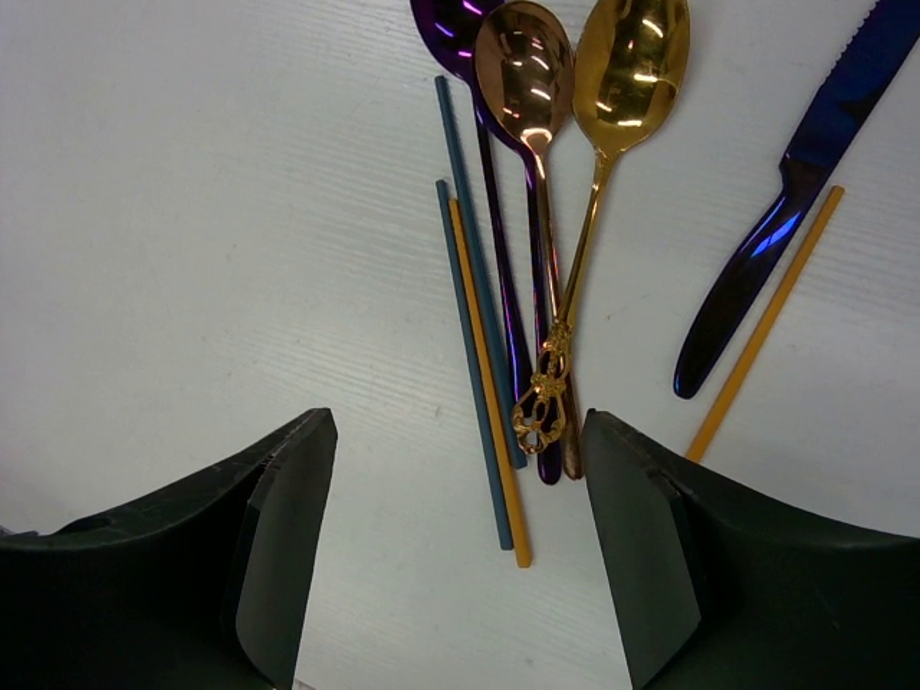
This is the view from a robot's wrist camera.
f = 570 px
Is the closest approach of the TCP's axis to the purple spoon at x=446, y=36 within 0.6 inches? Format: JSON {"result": false}
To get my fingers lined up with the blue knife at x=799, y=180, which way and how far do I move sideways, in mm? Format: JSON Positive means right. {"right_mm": 132}
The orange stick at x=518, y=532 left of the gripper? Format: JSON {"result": false}
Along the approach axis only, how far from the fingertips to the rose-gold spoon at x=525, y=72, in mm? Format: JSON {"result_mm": 140}
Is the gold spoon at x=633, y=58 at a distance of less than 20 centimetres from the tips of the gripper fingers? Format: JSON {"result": true}
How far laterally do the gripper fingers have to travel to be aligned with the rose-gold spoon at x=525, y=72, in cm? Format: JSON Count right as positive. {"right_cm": 2.6}
